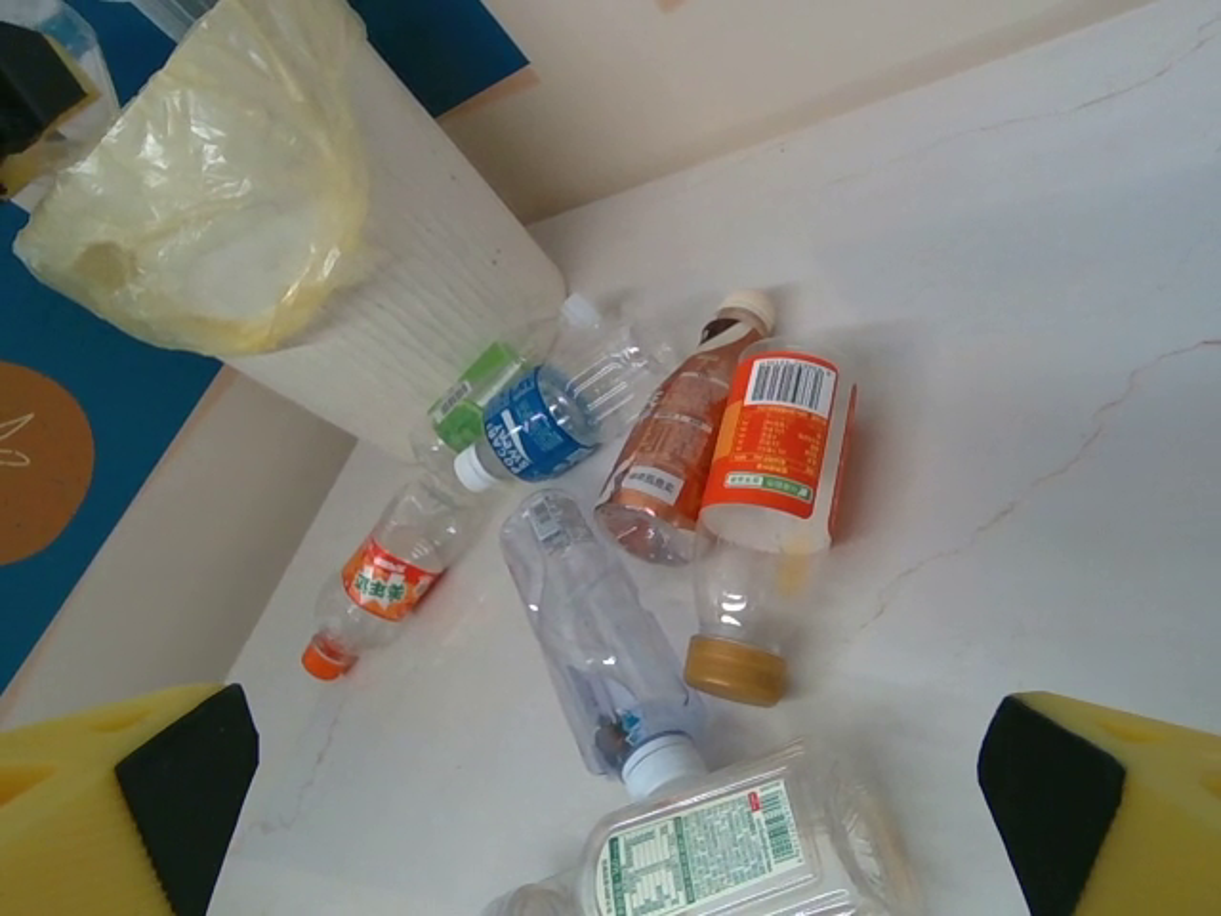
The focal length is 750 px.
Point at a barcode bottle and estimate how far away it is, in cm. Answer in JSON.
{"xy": [769, 510], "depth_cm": 30.7}
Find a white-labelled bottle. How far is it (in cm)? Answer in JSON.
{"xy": [634, 714], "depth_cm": 30.5}
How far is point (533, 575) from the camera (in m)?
0.375
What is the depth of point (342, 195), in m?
0.442
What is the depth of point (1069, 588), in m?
0.268
